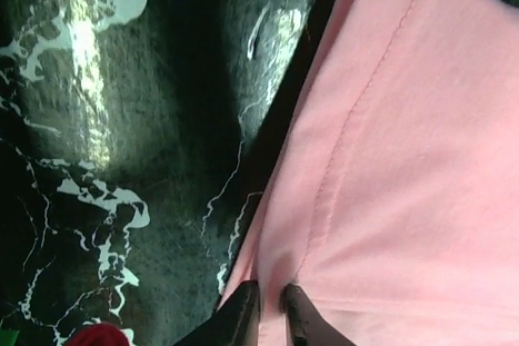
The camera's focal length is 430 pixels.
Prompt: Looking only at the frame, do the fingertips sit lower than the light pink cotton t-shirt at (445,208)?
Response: Yes

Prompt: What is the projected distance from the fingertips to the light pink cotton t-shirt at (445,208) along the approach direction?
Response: 35 mm

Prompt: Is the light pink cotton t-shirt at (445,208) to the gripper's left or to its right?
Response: Right

